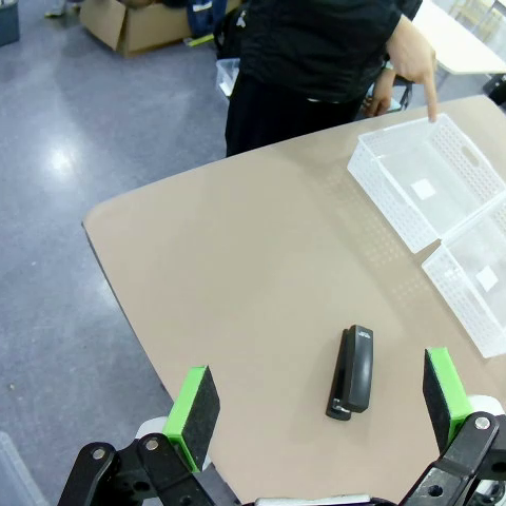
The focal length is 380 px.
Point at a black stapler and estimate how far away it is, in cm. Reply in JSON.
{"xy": [353, 371], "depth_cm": 43.4}
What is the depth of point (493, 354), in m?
0.537
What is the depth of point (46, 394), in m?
1.050
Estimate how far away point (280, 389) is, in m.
0.448
